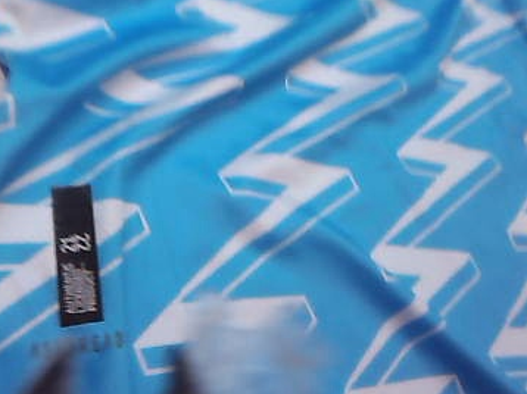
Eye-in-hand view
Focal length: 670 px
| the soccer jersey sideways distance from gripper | Right by 5.8 centimeters. |
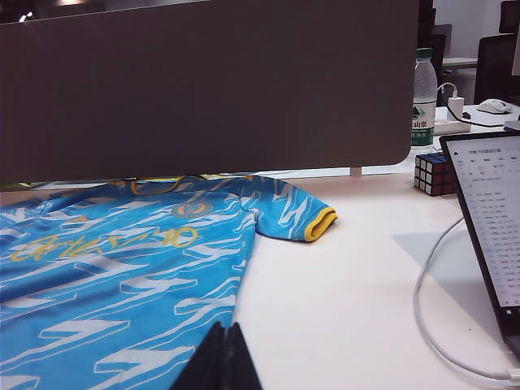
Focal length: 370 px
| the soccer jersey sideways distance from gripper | Left by 18.5 centimeters. |
